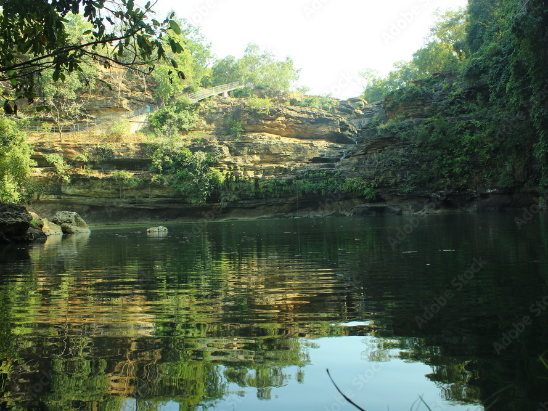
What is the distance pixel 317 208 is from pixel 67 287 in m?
30.1

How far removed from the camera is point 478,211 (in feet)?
90.8

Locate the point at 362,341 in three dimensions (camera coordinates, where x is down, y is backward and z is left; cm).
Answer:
(96, -294, -62)

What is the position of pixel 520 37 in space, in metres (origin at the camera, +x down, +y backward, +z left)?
(-8.17, -20.17, -11.96)

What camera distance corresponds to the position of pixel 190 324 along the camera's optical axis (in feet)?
11.5

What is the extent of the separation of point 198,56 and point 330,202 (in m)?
31.5

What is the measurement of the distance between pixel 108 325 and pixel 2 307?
160 centimetres

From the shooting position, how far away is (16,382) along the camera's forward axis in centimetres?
236

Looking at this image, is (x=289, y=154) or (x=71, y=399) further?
(x=289, y=154)

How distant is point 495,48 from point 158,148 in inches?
1047

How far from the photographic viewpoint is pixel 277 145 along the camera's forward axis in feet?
129

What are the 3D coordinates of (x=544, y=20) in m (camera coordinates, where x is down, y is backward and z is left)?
(-8.68, -19.44, -12.65)

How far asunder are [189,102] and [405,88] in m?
21.0

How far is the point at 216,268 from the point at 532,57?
67.4 ft

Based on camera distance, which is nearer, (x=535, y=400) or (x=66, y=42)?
(x=535, y=400)

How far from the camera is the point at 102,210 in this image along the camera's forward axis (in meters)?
36.0

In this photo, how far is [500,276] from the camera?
195 inches

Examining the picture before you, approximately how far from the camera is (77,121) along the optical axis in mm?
40257

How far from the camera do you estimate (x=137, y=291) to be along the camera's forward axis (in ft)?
17.0

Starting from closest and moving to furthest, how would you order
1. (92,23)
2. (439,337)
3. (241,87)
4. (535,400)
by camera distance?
1. (535,400)
2. (439,337)
3. (92,23)
4. (241,87)

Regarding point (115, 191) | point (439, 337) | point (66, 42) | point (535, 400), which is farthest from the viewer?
point (115, 191)

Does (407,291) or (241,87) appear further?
(241,87)

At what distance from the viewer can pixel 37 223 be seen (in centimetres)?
1866
